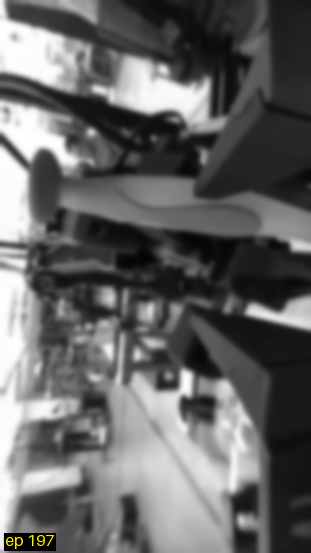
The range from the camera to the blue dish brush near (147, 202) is 12.2 centimetres.
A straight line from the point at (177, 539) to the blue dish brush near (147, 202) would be 394.5 centimetres long.
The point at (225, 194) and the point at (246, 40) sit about 89.3 centimetres from each other.
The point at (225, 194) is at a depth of 10.5 centimetres.
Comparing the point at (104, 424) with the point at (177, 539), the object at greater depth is the point at (104, 424).
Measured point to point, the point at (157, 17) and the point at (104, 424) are 596.6 centimetres apart.
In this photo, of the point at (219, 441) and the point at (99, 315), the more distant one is the point at (99, 315).
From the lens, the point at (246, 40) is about 73.8 centimetres away.
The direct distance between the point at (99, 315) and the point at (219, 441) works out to 219.0 centimetres.
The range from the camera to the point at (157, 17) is 65.0 centimetres.
